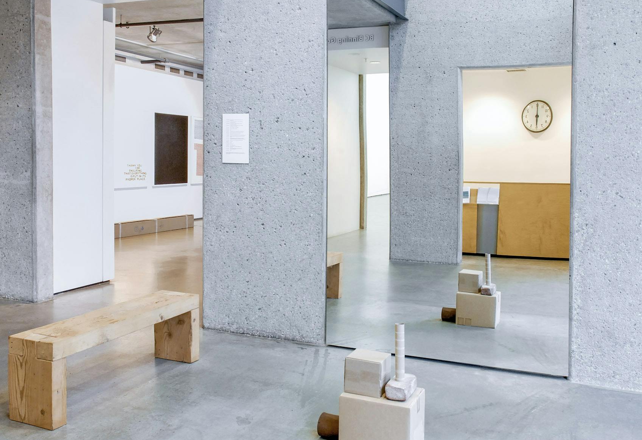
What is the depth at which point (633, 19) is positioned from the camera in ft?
11.7

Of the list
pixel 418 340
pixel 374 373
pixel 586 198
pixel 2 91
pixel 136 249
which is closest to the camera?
pixel 374 373

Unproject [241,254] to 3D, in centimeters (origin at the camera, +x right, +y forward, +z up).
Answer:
(-60, 472, -26)

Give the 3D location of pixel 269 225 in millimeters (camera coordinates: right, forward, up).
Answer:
(-383, 4614, -42)

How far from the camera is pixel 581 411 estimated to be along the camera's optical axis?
335cm

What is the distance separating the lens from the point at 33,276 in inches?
222

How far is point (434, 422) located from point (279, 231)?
1.91 m

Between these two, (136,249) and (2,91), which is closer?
(2,91)

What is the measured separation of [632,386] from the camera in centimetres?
365

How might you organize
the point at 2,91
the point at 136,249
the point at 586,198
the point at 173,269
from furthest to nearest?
the point at 136,249 → the point at 173,269 → the point at 2,91 → the point at 586,198

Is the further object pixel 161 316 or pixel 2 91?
pixel 2 91

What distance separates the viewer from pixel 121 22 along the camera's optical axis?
33.9 feet

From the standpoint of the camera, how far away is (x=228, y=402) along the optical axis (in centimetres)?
343

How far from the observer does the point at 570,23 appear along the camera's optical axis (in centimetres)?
377

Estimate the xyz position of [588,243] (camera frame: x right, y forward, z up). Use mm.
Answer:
(1596, 3713, -140)

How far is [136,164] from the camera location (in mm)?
11304

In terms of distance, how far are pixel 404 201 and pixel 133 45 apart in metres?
9.52

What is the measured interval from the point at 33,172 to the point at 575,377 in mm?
4675

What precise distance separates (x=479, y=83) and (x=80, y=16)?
3.95 m

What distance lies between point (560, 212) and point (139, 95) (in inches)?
355

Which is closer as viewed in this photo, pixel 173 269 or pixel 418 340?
pixel 418 340

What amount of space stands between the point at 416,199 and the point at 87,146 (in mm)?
3460

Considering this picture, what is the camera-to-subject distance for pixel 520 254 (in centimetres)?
430
